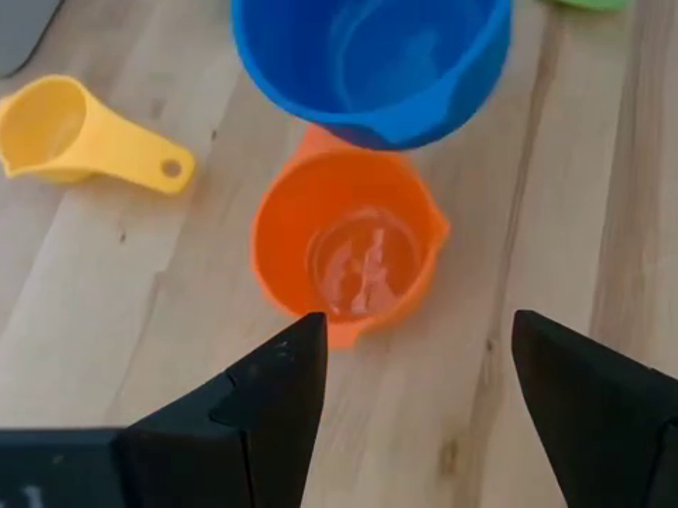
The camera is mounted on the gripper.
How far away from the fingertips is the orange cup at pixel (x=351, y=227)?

That's about 0.145 meters.

